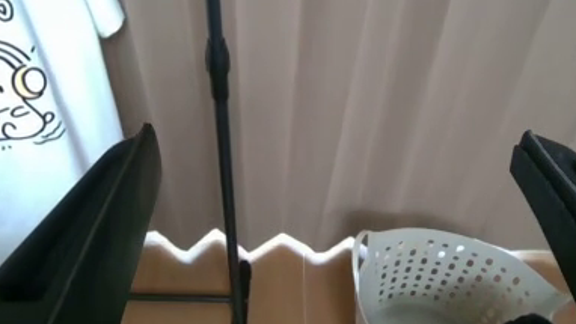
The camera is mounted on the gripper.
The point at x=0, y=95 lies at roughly 0.776 meters from the camera.
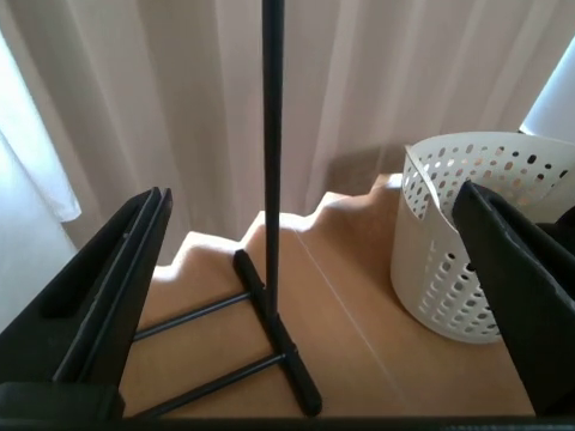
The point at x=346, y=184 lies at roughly 1.118 meters from the camera.
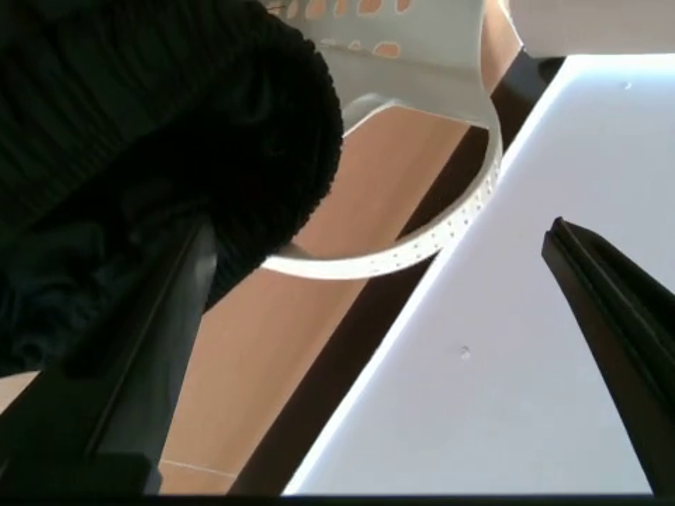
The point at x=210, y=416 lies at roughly 0.681 meters from the camera.
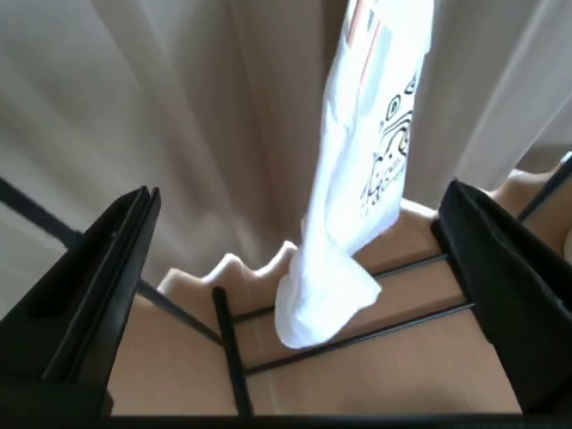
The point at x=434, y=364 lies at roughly 1.137 meters from the camera.
